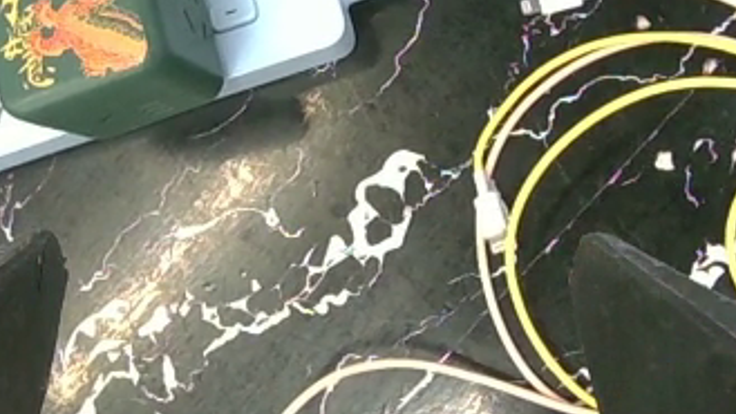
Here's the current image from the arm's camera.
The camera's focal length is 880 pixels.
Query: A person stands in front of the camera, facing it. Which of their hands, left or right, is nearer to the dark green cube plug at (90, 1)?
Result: right
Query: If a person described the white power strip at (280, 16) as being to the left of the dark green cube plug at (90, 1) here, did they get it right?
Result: no
